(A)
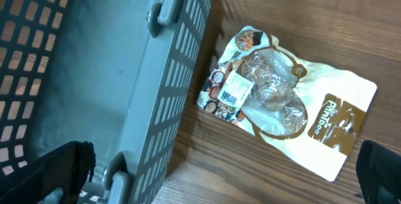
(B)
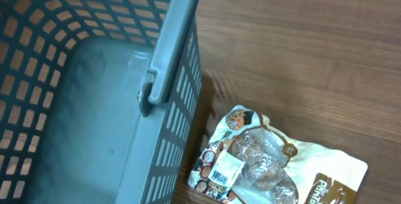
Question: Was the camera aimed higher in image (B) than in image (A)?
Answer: yes

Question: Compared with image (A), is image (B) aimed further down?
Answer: no

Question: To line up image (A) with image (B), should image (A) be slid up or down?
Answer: down

